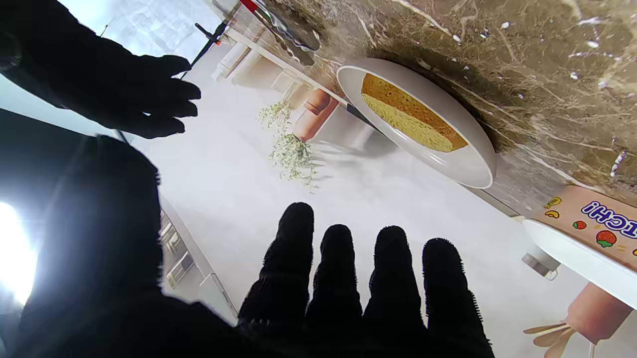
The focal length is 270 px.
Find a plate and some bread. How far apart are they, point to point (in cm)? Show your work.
Plate: at (468, 164), depth ≈ 34.8 cm
Bread: at (396, 107), depth ≈ 33.5 cm
Gap in the image plane ≈ 11.8 cm
Depth gap = 34.8 - 33.5 = 1.3 cm
Straight-line distance = √(gap in the image plane² + depth gap²) = √(11.8² + 1.3²) = 11.9 cm
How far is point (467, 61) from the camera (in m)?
0.22
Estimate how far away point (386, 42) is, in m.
0.28
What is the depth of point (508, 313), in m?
0.54
